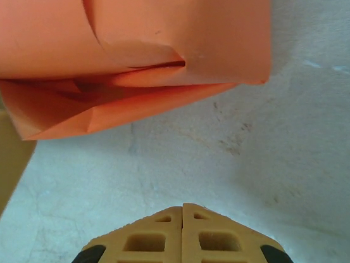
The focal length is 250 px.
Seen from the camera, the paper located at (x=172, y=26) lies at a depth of 58 millimeters.
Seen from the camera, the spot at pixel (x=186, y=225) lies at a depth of 75 millimeters.
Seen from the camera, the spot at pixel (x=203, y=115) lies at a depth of 117 millimeters.
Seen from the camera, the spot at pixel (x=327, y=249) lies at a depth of 94 millimeters.
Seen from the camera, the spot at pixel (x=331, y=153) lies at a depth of 91 millimeters.
